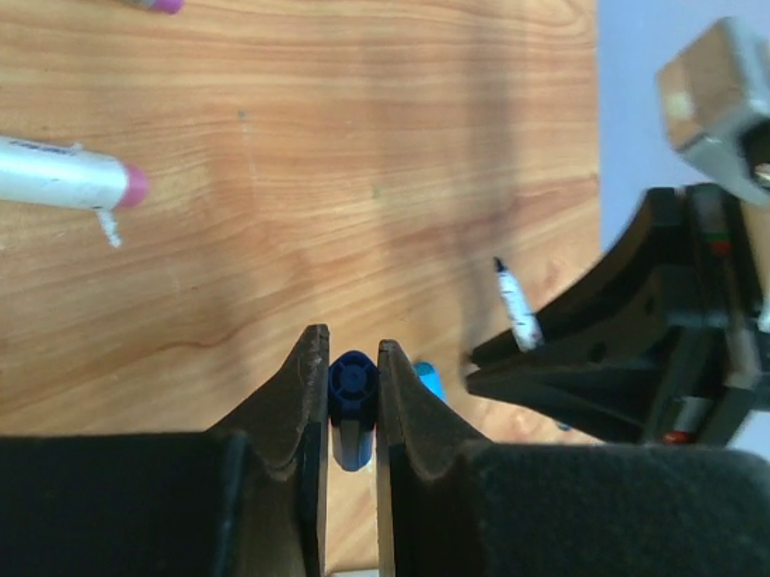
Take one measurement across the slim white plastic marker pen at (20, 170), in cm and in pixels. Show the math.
Real span ≈ 1.2 cm
Edge pixels: (18, 200), (24, 141)
Span in pixels = √((24 − 18)² + (200 − 141)²) = 59 px
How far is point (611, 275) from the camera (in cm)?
21.5
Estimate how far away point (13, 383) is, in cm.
12.1
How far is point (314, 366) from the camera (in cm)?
11.7
